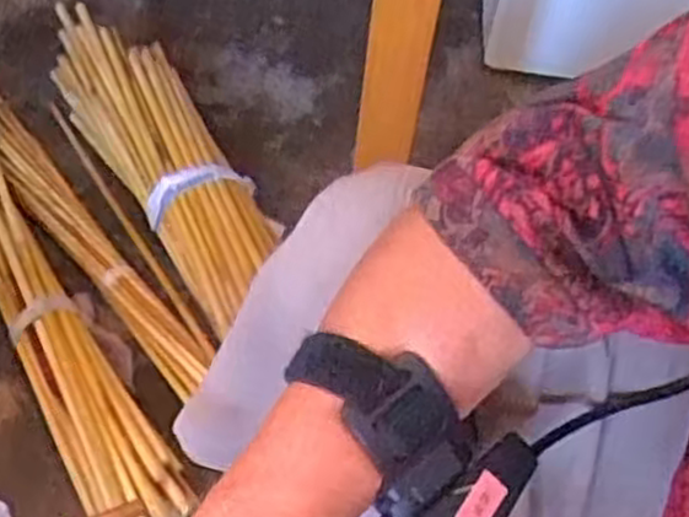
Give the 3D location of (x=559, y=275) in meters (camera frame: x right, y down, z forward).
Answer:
(0.079, 0.006, 0.340)

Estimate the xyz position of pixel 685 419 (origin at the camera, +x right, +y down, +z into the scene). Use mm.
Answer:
(153, 71, 422)

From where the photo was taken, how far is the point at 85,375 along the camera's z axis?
30.31 inches

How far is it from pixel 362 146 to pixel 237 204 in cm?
14.2

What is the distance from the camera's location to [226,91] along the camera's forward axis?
1.046 metres

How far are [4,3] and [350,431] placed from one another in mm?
937

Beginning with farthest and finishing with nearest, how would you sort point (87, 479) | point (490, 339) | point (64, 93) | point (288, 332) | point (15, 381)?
point (64, 93) > point (15, 381) > point (87, 479) > point (288, 332) > point (490, 339)

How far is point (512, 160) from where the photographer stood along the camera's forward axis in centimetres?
34.6

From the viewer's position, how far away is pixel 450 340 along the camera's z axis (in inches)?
13.07

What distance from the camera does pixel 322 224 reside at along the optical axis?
0.415 m

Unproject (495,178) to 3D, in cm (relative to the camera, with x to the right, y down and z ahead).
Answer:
(5.6, -3.0, 33.9)

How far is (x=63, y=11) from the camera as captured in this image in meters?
1.018

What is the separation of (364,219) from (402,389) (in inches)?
3.90

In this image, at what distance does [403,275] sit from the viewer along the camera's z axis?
1.119ft

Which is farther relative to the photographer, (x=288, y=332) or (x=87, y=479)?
(x=87, y=479)

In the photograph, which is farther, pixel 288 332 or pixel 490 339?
pixel 288 332

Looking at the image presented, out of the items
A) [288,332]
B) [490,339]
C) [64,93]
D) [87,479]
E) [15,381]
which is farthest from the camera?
[64,93]

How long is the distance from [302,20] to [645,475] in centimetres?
80.9

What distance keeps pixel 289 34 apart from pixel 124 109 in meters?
0.257

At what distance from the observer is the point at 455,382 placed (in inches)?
13.31

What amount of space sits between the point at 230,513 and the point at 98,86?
752mm

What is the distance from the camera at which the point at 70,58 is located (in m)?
0.988

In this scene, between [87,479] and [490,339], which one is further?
[87,479]
